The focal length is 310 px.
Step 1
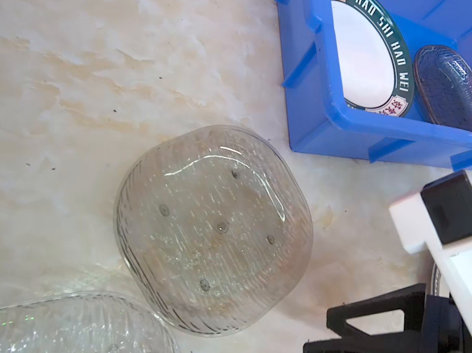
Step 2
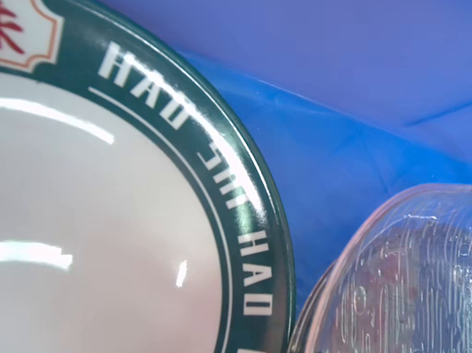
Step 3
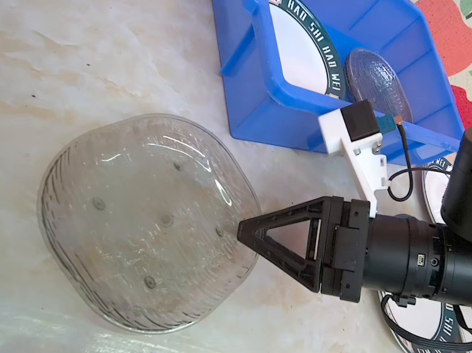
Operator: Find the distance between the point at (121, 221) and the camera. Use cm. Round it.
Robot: 25
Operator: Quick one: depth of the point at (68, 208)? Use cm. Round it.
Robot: 23
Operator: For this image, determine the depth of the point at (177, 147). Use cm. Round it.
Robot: 29
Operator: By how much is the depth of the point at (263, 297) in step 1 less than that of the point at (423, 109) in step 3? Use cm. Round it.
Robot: 20
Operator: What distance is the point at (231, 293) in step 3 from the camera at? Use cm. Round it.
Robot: 26
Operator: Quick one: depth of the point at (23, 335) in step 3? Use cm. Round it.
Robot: 20
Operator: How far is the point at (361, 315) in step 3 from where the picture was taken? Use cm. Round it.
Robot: 32
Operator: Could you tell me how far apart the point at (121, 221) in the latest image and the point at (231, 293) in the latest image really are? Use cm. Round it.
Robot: 10
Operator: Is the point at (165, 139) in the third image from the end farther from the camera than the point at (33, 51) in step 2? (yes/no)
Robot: Yes.
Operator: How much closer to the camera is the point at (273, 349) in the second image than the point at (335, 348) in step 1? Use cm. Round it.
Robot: 6
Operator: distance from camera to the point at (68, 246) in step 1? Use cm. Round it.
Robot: 23
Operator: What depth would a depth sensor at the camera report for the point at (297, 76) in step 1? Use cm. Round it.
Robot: 29
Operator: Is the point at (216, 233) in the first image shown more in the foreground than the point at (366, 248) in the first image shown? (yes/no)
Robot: Yes.
